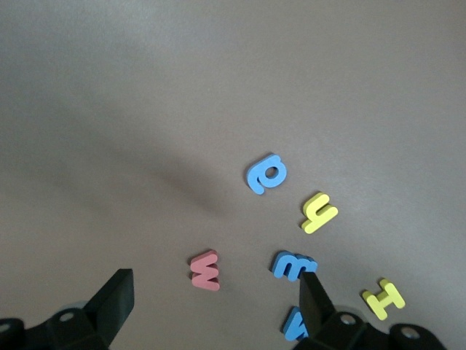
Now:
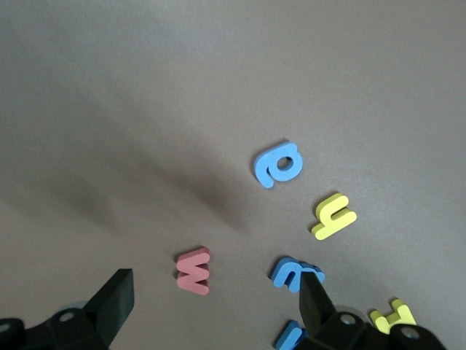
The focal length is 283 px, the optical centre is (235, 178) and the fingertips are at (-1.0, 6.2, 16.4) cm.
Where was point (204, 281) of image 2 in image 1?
[214, 279]
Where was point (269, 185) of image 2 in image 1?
[261, 192]
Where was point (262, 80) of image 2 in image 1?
[245, 105]
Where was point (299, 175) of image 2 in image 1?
[285, 180]
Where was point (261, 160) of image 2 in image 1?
[251, 171]
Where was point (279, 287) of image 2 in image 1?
[279, 278]
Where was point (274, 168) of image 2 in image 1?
[263, 177]
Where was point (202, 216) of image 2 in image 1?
[207, 223]
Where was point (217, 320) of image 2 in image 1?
[229, 312]
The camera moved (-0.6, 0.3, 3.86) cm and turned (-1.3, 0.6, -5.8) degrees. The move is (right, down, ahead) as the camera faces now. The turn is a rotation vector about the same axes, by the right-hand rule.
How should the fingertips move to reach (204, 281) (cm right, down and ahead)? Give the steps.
In image 1: (214, 279)
Lens distortion: small
With the camera's turn undone = (214, 279) rotated by (1.3, -0.6, 5.8) degrees = (201, 269)
Shift in y = 269 − 281 = -12 px
Pixels from centre = 269 − 178 = 91 px
Depth = (focal length × move down − pixels from centre × move ahead) ÷ shift = (283 × 0.3 − 91 × 3.86) ÷ (-12) = (84.9 − 351.26) ÷ (-12) = -266.36 ÷ (-12) = 22.2 cm
Right of the camera = (x − centre x) × depth ÷ focal length = (204 − 235) × 22.2 ÷ 283 = -2.4 cm
Down from the camera = (y − centre y) × depth ÷ focal length = (281 − 178) × 22.2 ÷ 283 = 8.1 cm
From the fingertips = (right, down, depth) − fingertips = (-2.4, 8.1, 22.2) − (-1.0, 6.2, 16.4) = (-1.4, 1.9, 5.8) cm
Between the fingers? no
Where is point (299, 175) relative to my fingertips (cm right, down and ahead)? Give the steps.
In image 1: (285, 180)
Lens distortion: small
With the camera's turn undone = (285, 180) rotated by (1.3, -0.6, 5.8) degrees = (282, 178)
Shift in x = 282 − 299 = -17 px
Pixels from centre = 282 − 235 = 47 px
Depth = (focal length × move right − pixels from centre × move ahead) ÷ shift = (283 × (-0.6) − 47 × 3.86) ÷ (-17) = (-169.8 − 181.42) ÷ (-17) = -351.22 ÷ (-17) = 20.7 cm
Right of the camera = (x − centre x) × depth ÷ focal length = (299 − 235) × 20.7 ÷ 283 = 4.7 cm
Down from the camera = (y − centre y) × depth ÷ focal length = (175 − 178) × 20.7 ÷ 283 = -0.2 cm
From the fingertips = (right, down, depth) − fingertips = (4.7, -0.2, 20.7) − (-1.0, 6.2, 16.4) = (5.7, -6.4, 4.3) cm
Between the fingers? no
